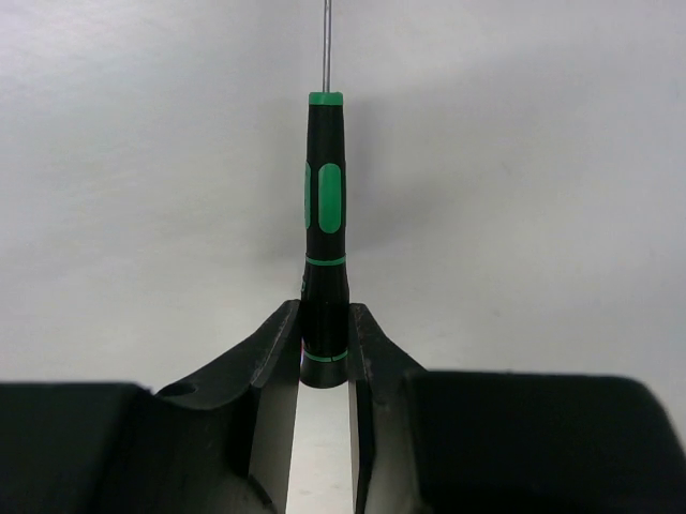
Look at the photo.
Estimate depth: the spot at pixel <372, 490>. 6.1 cm
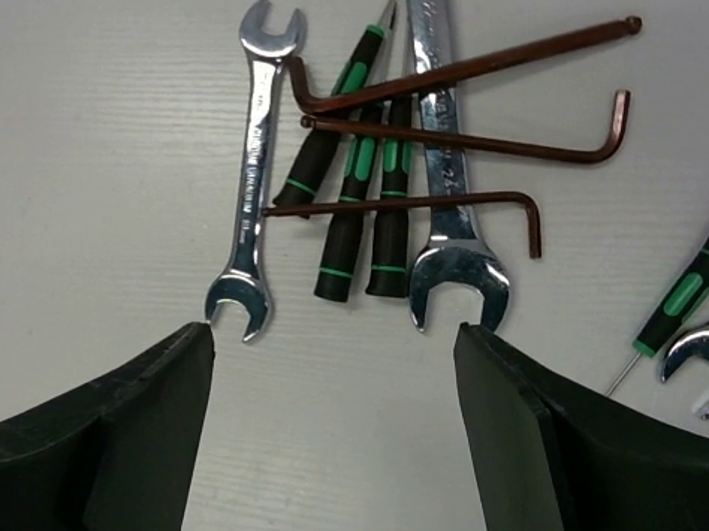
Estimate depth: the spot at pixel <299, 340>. 28.9 cm
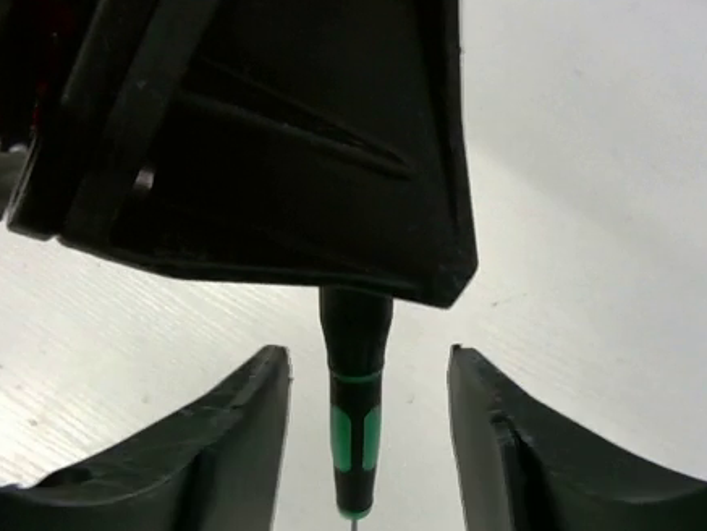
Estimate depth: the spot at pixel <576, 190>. 34.8 cm
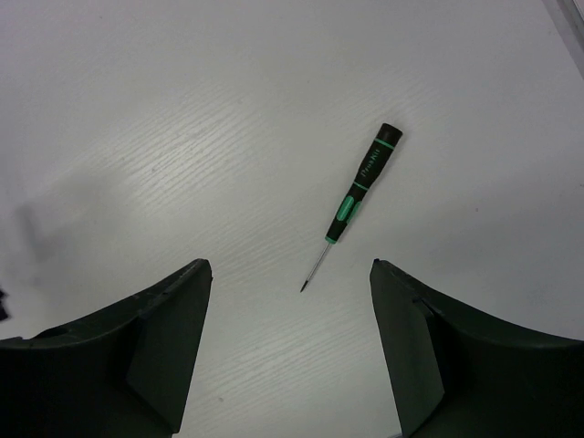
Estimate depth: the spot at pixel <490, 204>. 26.3 cm
